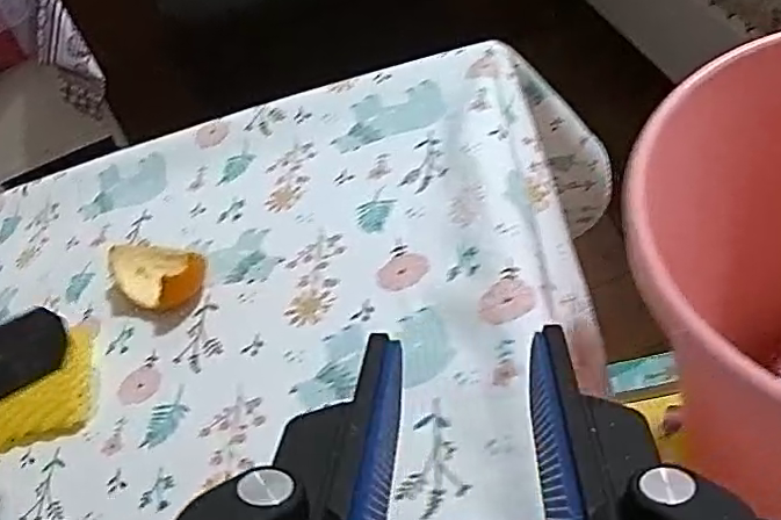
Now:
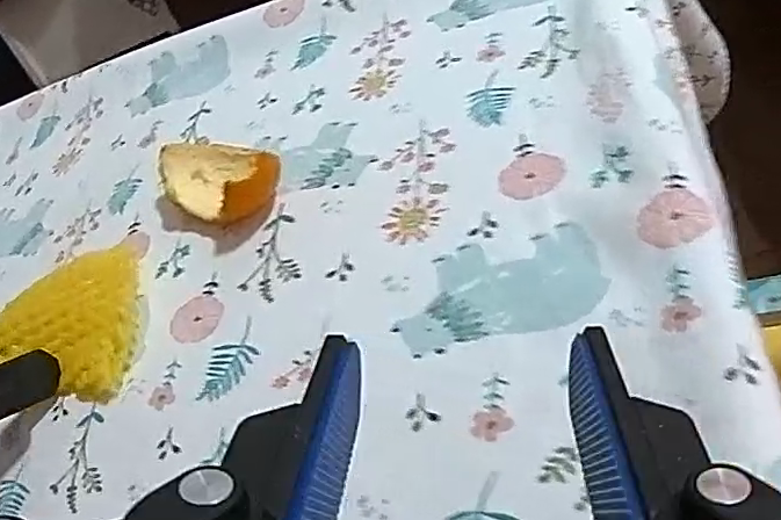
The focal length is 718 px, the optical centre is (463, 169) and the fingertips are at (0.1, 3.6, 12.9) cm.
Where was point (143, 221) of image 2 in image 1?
[95, 308]
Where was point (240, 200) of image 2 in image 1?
[174, 291]
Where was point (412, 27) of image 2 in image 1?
[317, 149]
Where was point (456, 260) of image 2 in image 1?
[341, 338]
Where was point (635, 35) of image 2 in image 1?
[493, 155]
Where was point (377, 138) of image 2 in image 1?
[285, 242]
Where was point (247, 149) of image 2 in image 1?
[180, 250]
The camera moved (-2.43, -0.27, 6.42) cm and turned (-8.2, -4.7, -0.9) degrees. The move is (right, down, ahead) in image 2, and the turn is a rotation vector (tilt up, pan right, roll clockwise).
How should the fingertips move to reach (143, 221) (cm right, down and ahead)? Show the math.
Same point in image 1: (95, 308)
Lens distortion: too large to triangulate
Estimated depth ≈ 29.1 cm
Right of the camera ≈ -14.0 cm
Down from the camera ≈ 2.3 cm
Offset = (right, down, depth) - fingertips = (-14.0, 2.3, 29.1) - (0.1, 3.6, 12.9) = (-14.1, -1.3, 16.2) cm
If I closed now, would that point be between the fingertips? no
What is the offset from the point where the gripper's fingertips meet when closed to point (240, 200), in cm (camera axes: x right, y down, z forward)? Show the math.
Same point in image 1: (174, 291)
Lens distortion: too large to triangulate
Estimated depth ≈ 26.0 cm
Right of the camera ≈ -8.4 cm
Down from the camera ≈ 1.2 cm
Offset = (right, down, depth) - fingertips = (-8.4, 1.2, 26.0) - (0.1, 3.6, 12.9) = (-8.5, -2.4, 13.1) cm
If I closed now, would that point be between the fingertips? no
